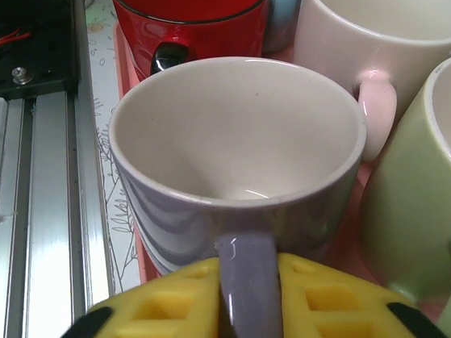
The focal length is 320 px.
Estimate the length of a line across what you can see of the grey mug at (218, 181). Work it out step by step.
True size ≈ 8.0 cm
Opposite edges: (109, 129), (332, 235)
Size in pixels = √((332 − 109)² + (235 − 129)²) = 247 px
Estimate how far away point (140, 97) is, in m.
0.119
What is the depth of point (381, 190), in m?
0.132
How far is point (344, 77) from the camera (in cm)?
14.3
